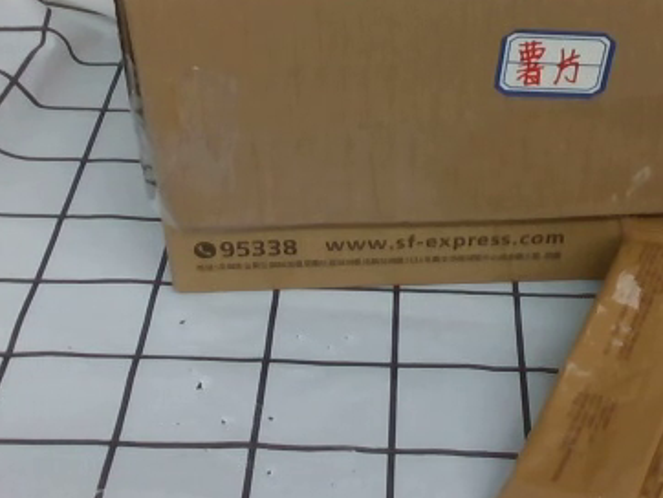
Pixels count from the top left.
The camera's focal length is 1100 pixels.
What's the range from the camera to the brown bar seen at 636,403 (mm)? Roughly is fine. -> 366 mm
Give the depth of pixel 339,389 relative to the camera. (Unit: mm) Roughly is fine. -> 424 mm
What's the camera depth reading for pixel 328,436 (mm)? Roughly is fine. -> 407 mm
